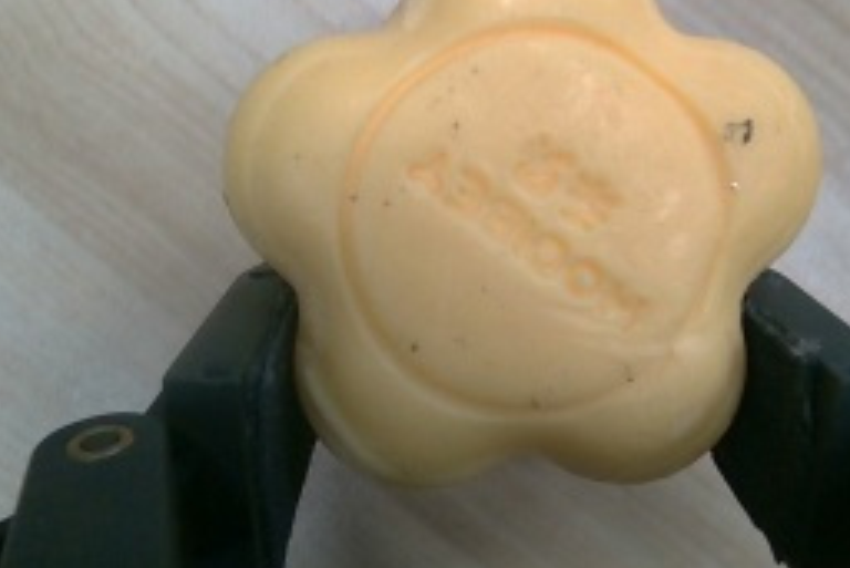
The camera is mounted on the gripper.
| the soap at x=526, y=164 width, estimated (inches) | 2.3 |
